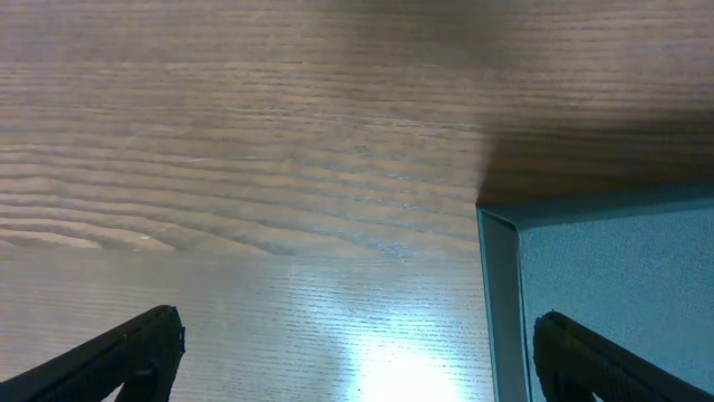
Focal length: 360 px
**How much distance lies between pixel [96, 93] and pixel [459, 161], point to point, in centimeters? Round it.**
Roughly 28 cm in a straight line.

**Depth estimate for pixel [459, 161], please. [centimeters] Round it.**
It's roughly 25 cm from the lens.

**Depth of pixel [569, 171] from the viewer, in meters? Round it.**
0.25 m.

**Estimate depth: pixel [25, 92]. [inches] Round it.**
Close to 11 in.

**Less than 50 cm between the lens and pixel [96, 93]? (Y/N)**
Y

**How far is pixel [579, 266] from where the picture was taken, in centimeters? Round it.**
18 cm from the camera.

